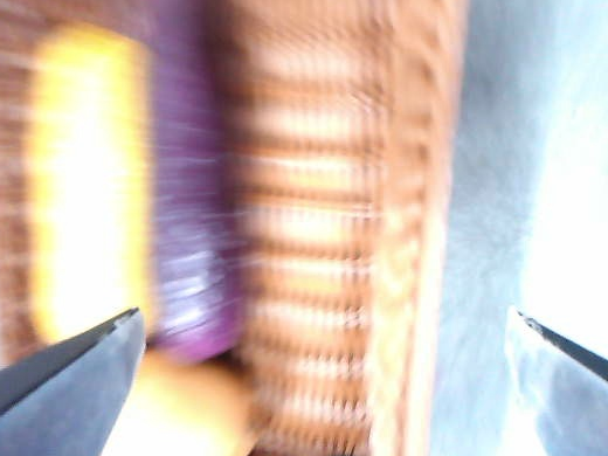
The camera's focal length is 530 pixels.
The distance from the camera to the basket located at (x=327, y=234) is 21.2 cm.
The distance from the camera to the purple eggplant located at (x=193, y=175) is 19.2 cm.
The distance from the camera to the potato located at (x=175, y=433) is 10.0 cm.
The distance from the camera to the yellow corn located at (x=88, y=175) is 21.0 cm.
The distance from the camera to the spot at pixel (x=365, y=342) is 21.7 cm.
The distance from the camera to the spot at pixel (x=50, y=453) is 6.4 cm.
Relative to the camera, the spot at pixel (x=117, y=199) sits at a depth of 20.6 cm.
The spot at pixel (x=492, y=275) has a depth from the camera of 19.6 cm.
